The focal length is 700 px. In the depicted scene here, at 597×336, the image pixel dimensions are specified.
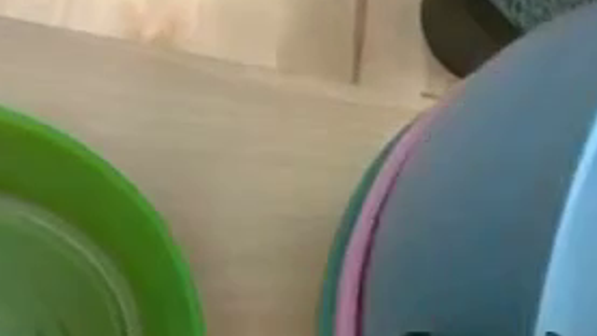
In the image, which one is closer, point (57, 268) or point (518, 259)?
point (518, 259)

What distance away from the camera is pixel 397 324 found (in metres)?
0.118

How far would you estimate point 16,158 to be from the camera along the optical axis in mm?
183

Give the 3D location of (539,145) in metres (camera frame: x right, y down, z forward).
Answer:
(0.034, -0.003, 0.098)

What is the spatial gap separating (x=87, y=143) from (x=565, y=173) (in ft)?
0.580

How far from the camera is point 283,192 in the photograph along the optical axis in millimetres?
246

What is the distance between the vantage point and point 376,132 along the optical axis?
259 mm

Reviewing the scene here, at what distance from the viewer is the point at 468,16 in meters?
0.367

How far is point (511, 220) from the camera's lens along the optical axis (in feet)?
0.318

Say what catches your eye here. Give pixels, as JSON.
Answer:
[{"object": "pink bowl", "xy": [352, 296]}]

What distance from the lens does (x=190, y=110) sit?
0.806 ft

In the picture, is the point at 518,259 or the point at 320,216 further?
the point at 320,216

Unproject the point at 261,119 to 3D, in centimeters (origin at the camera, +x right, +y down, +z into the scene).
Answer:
(-1.1, -1.6, 25.0)

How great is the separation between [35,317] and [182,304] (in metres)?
0.054

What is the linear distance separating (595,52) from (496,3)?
0.267 m

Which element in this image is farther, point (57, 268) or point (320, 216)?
point (320, 216)

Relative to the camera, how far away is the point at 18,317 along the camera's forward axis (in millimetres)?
209

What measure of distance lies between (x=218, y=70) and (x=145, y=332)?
0.095 meters
